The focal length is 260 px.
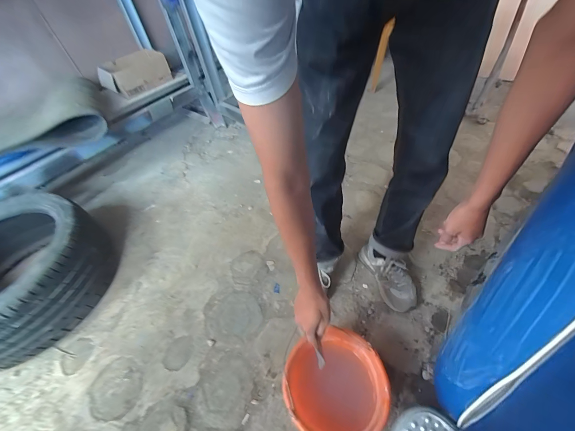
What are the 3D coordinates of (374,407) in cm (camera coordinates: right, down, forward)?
(21.0, 46.5, 62.7)

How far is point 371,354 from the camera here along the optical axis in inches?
25.39

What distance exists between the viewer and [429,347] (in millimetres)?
782

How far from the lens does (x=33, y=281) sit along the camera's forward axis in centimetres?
82.4

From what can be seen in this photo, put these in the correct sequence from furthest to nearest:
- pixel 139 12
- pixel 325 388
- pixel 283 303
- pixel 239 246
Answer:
pixel 139 12 > pixel 239 246 > pixel 283 303 > pixel 325 388

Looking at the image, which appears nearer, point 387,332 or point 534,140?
point 534,140

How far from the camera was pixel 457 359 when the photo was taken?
0.47 meters

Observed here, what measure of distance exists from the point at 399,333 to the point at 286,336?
1.156 ft

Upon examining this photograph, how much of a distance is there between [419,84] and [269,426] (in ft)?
2.99

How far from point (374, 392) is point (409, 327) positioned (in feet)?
0.89

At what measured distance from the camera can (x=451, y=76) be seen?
511mm

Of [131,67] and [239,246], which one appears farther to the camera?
[131,67]

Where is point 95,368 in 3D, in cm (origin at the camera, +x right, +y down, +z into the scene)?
(-62.0, 49.4, 83.6)

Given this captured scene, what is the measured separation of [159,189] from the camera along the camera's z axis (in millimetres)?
1402

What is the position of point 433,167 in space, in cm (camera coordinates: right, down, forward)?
(36.3, -11.9, 64.4)

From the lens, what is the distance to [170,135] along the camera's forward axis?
5.463ft

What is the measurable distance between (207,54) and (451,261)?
147.2 centimetres

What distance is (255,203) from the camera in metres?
1.28

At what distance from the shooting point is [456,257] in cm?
96.6

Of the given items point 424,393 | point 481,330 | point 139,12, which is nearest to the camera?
point 481,330

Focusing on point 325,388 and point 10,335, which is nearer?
point 325,388

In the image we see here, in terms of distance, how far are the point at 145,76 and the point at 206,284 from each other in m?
1.13

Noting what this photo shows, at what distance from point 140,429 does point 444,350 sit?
0.82 m
